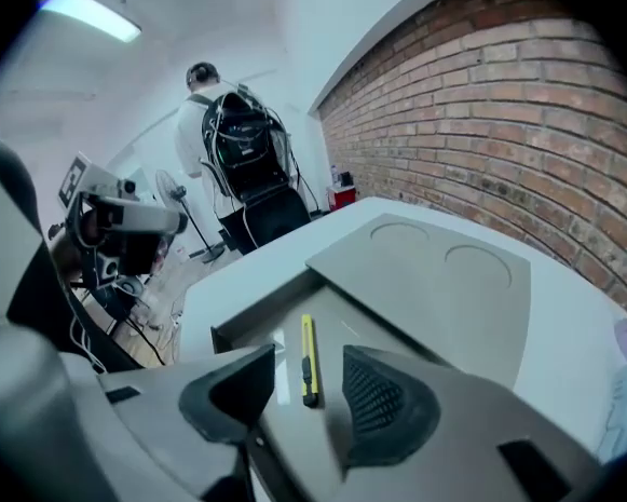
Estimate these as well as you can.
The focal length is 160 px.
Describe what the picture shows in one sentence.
A gripper reaches over a grey open box holding a yellow and black utility knife on a white table, with a brick wall to the right and a person wearing a black backpack with cables standing in the background.

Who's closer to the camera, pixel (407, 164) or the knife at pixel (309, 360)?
Comparing how far pixel (407, 164) and the knife at pixel (309, 360) are from the camera, the nearer is the knife at pixel (309, 360).

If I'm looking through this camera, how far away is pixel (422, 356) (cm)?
From where the picture was taken, pixel (422, 356) is about 11.5 cm away.

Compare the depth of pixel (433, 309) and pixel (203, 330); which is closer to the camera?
Out of pixel (433, 309) and pixel (203, 330), closest to the camera is pixel (433, 309).

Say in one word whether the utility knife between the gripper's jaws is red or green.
Yellow

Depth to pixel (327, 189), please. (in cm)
The distance between the lens and pixel (327, 189) is 177.0 cm.

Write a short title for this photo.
Gripper over a cutter in a box

